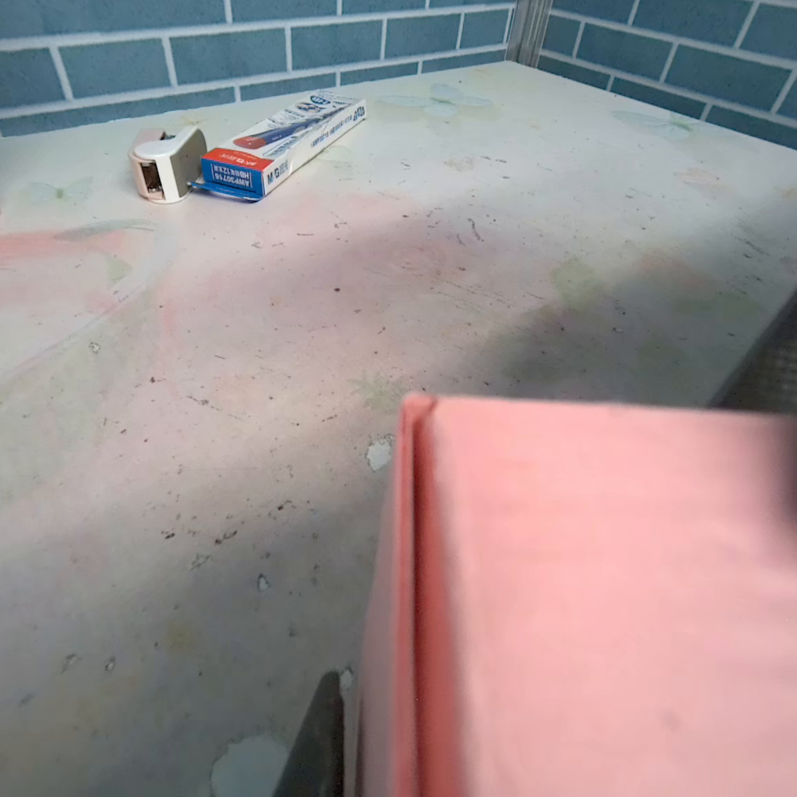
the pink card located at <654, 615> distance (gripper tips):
6 centimeters
